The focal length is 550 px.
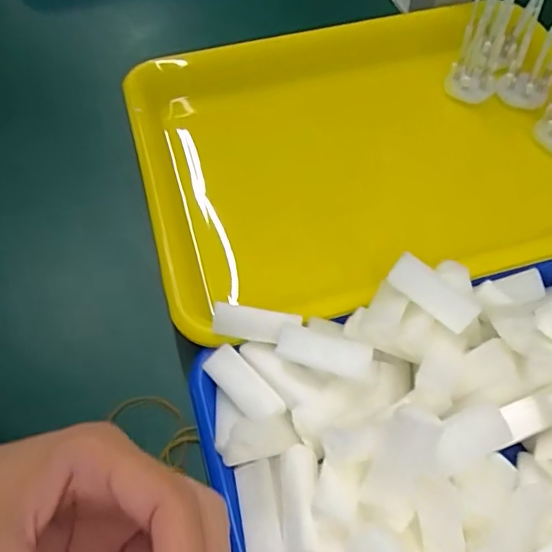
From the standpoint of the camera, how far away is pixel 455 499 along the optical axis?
8.96 inches

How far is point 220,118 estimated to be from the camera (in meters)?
0.469

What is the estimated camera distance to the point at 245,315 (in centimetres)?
27.9

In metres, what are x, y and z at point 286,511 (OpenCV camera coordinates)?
(0.005, 0.102, 0.242)

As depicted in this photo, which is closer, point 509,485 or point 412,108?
point 509,485

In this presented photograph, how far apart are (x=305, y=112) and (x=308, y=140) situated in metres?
0.033

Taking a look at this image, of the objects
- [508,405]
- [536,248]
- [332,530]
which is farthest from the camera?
[536,248]

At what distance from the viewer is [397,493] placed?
0.233 metres

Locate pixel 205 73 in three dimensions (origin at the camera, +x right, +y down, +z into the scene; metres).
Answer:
(-0.055, -0.160, 0.436)

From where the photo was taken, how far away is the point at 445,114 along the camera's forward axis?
0.516m

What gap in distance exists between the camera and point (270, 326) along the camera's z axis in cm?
27.8

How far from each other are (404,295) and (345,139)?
0.923 ft

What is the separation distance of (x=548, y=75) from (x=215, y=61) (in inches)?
9.94

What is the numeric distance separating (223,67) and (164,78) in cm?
4.7

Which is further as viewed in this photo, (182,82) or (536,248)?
(182,82)

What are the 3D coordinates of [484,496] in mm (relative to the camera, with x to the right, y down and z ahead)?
(87, 92, 231)

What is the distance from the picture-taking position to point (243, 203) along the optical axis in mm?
557

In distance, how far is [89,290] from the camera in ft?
3.306

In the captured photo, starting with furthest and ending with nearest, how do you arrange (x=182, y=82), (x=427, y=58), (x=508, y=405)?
(x=427, y=58) > (x=182, y=82) > (x=508, y=405)

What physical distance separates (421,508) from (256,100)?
1.130ft

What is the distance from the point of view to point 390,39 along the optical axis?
1.505 feet

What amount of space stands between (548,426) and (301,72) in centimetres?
32.5

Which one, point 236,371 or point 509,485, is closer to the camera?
point 509,485
